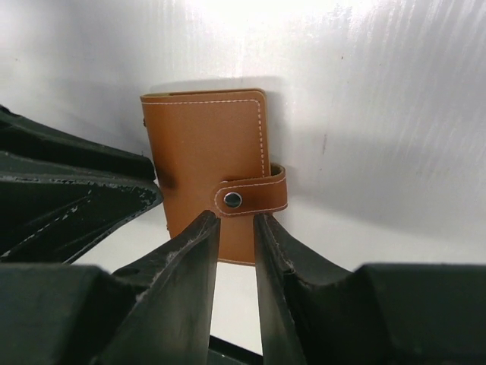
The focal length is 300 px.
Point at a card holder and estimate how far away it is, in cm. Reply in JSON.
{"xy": [208, 138], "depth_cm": 16.5}
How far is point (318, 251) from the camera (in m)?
0.19
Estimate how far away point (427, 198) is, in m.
0.16
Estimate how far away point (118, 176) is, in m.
0.16
